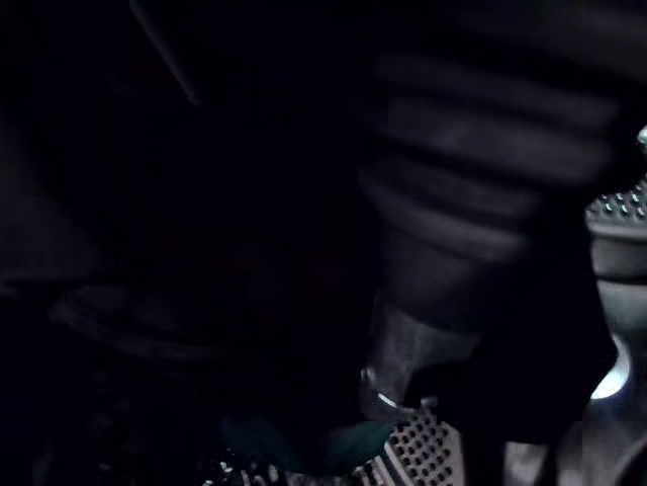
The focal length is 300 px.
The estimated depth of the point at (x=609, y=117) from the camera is 7 cm.
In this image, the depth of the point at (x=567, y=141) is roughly 7 cm.
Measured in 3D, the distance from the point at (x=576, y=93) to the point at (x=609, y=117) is 1 cm.
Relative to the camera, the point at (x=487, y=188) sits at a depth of 6 cm.
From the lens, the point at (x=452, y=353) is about 8 cm away.
